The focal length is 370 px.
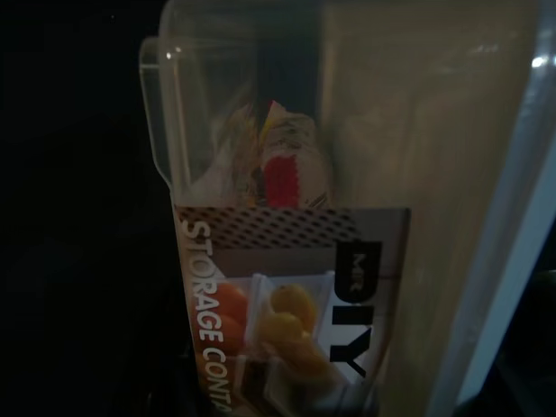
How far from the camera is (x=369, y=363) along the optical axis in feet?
0.215

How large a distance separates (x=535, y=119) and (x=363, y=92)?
71 millimetres

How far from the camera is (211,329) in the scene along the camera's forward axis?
0.215ft

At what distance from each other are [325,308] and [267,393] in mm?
20

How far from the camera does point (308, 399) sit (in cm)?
6.8

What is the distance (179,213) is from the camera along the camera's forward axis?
6.1 centimetres

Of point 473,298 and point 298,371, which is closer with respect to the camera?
point 298,371

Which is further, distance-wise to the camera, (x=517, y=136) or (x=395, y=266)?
(x=517, y=136)

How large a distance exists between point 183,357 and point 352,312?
32mm

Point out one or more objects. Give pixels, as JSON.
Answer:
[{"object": "clear plastic storage container", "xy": [347, 221]}]

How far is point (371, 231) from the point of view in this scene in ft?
0.199

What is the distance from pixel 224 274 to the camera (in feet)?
0.208

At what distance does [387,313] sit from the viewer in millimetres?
64

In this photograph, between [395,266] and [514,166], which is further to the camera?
[514,166]

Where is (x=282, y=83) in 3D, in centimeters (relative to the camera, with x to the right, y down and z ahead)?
(0.1, -3.8, 11.2)

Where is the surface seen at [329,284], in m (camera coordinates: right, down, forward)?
(0.009, 0.013, 0.063)

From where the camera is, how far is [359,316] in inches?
2.51
